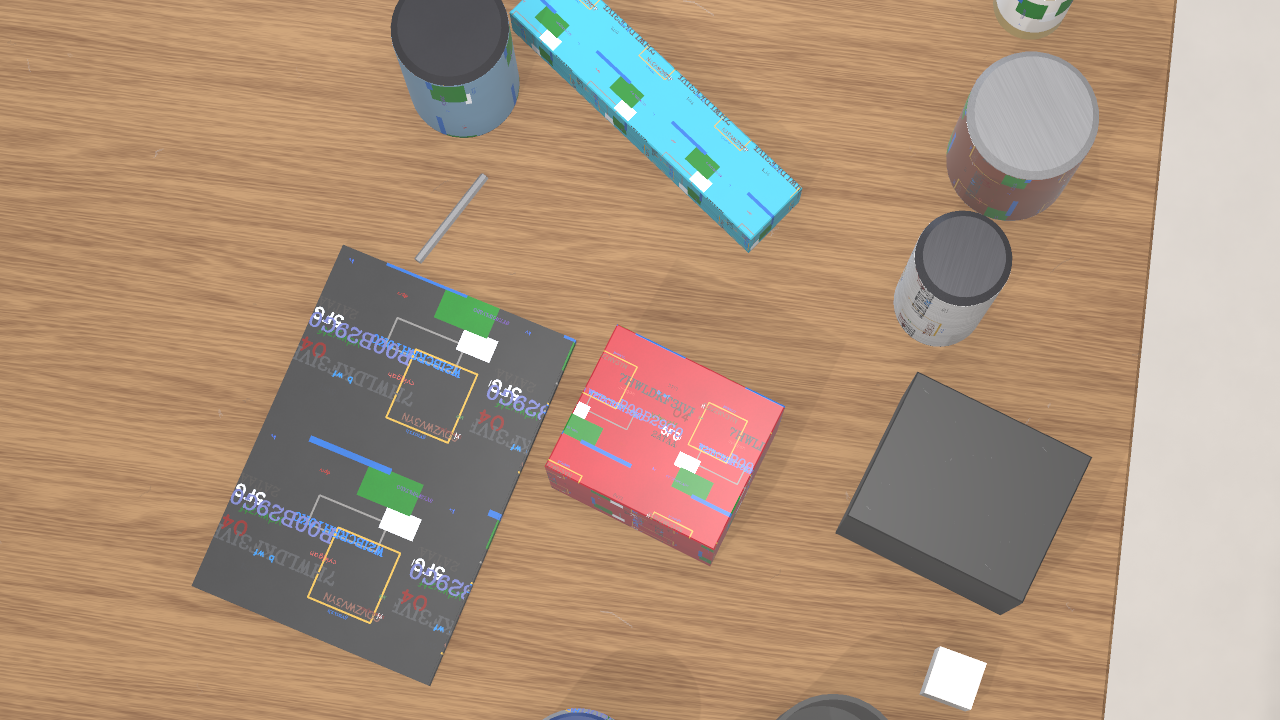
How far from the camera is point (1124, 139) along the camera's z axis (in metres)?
1.540

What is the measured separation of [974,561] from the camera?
4.608 ft

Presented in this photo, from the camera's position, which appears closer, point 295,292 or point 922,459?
point 922,459

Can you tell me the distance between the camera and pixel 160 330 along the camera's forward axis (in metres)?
1.524

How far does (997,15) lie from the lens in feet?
5.080

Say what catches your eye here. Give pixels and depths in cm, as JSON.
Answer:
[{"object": "book", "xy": [385, 465], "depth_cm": 149.9}, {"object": "cube", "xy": [953, 679], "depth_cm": 145.9}]

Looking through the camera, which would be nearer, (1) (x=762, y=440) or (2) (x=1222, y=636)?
(1) (x=762, y=440)

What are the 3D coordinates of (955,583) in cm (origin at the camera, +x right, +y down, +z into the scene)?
(17.9, 12.7, 145.6)

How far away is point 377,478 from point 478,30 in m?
0.269

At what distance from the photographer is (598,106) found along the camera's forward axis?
5.027 feet

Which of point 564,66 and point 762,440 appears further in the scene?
point 564,66

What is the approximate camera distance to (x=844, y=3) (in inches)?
61.26

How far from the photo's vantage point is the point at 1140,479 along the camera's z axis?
245.1 centimetres

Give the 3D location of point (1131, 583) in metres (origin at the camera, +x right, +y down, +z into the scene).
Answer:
(0.465, 0.212, 2.434)

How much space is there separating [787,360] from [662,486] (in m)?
0.150

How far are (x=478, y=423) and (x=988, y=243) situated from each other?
0.320 meters

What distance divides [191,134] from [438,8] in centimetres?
20.4

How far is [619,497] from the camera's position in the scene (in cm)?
140.7
